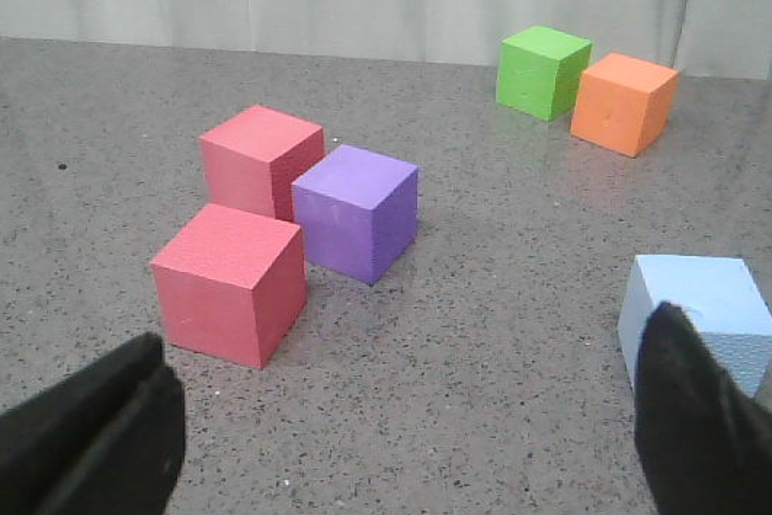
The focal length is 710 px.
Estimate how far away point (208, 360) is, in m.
0.405
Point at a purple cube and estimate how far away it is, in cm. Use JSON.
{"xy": [356, 197], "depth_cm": 43.6}
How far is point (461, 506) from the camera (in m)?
0.337
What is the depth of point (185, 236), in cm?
39.6
